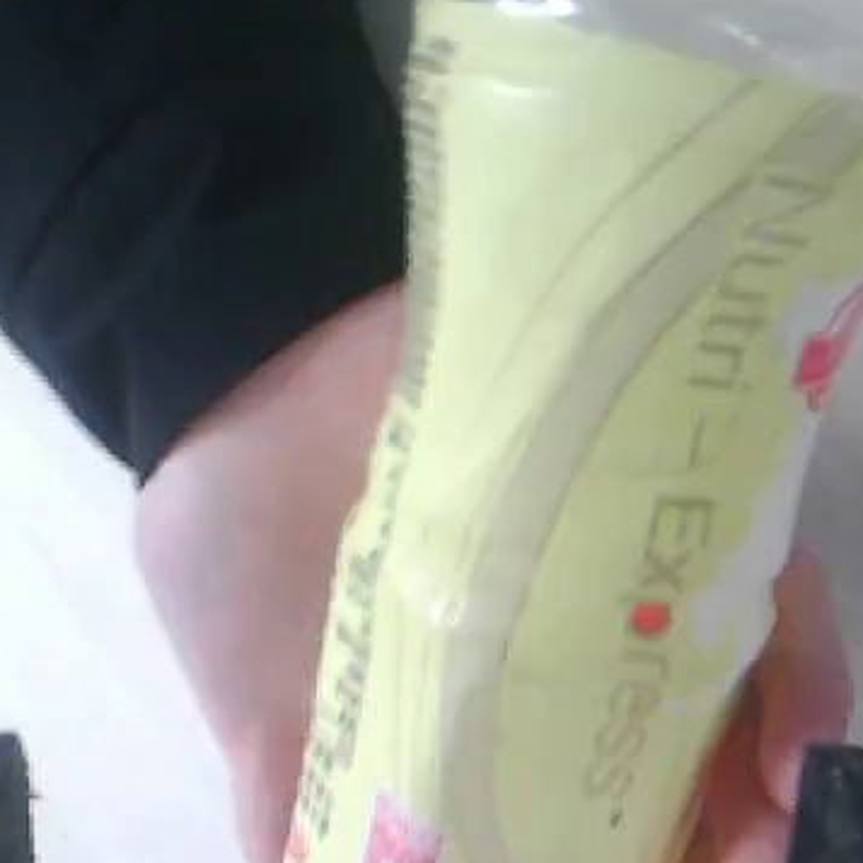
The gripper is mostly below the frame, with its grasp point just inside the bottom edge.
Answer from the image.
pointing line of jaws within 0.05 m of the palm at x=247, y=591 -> Yes.
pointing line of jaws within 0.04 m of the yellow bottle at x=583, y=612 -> Yes.
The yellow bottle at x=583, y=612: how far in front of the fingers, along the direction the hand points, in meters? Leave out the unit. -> 0.025
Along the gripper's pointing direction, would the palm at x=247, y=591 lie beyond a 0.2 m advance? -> No.
